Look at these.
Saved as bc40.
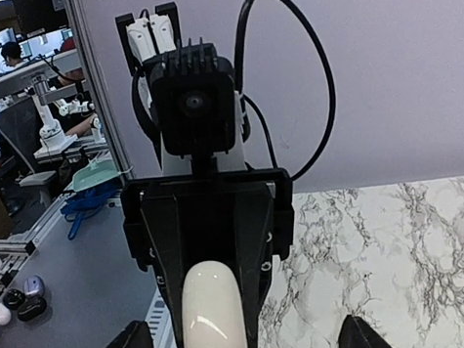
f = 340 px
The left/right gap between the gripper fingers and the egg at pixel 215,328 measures 1.1 cm left.
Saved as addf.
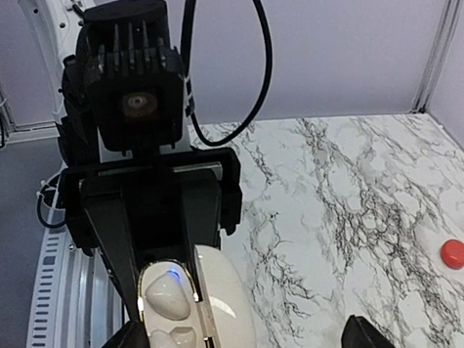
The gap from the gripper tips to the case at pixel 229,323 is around 1.1 cm.
